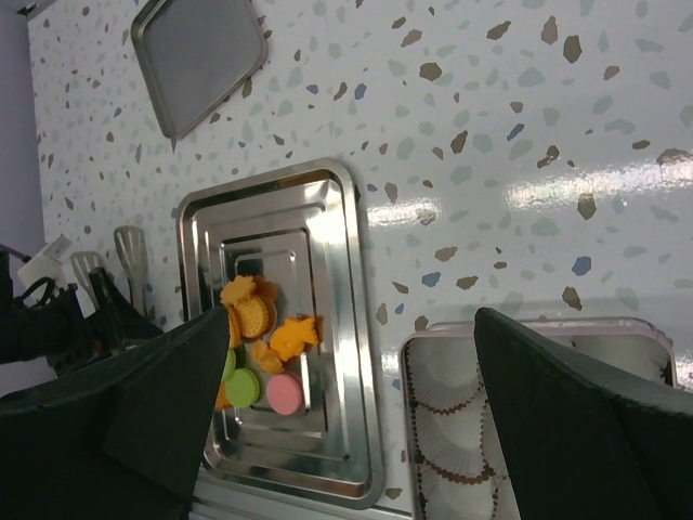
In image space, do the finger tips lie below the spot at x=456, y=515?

no

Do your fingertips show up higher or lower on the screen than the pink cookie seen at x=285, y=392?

higher

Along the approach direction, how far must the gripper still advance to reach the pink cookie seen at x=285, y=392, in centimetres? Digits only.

10.7

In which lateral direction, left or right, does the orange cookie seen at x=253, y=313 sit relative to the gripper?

left

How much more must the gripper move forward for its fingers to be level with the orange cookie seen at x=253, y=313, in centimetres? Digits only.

17.7

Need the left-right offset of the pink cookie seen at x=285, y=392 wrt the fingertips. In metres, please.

left: 0.074

